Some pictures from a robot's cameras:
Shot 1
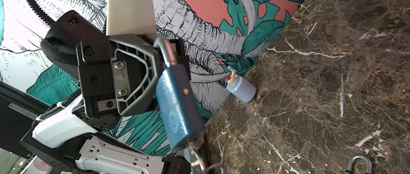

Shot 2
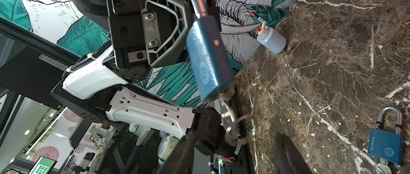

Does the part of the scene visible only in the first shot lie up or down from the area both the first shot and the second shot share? Up
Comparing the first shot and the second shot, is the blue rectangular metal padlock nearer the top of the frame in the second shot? Yes
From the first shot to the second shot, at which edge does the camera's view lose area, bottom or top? Top
